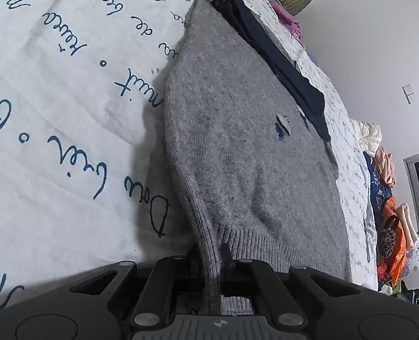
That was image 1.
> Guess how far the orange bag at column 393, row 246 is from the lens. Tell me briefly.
839 millimeters.
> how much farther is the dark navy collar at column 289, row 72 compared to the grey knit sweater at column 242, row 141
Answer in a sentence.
It's 232 millimeters deeper.
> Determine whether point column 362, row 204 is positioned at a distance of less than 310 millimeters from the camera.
nope
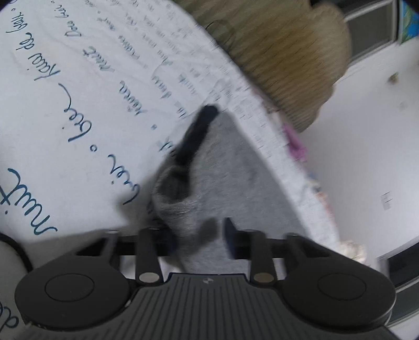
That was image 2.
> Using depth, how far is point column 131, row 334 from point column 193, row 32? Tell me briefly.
Straight line: 581 millimeters.
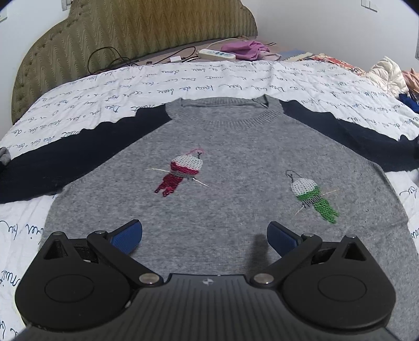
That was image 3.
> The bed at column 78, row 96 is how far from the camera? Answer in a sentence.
The camera is 406 millimeters from the bed at column 78, row 96.
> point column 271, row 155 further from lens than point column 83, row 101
nope
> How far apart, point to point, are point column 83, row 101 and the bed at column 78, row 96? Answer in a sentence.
It's about 61 millimeters.
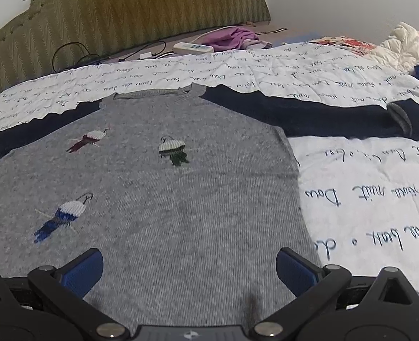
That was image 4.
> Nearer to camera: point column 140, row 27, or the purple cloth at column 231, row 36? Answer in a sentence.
The purple cloth at column 231, row 36 is closer.
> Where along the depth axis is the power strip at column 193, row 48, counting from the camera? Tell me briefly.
Approximately 943 millimeters.
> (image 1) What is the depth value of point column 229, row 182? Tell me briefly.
Looks like 168 millimeters.
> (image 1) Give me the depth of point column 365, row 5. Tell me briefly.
Estimated at 1511 millimeters.
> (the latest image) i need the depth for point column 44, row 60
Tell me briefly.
Depth: 885 millimeters.
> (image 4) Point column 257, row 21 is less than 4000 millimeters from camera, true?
yep
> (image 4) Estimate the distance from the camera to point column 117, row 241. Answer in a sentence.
It's 210 millimeters away.
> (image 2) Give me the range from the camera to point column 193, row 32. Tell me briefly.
Approximately 425 millimeters.
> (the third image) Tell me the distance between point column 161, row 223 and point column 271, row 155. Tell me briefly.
roughly 148 millimeters
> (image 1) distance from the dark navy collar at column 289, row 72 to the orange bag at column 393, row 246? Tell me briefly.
approx 953 millimeters
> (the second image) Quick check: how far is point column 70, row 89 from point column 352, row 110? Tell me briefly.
approx 2366 millimeters
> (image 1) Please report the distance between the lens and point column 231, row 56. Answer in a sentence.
The depth is 258 millimeters.
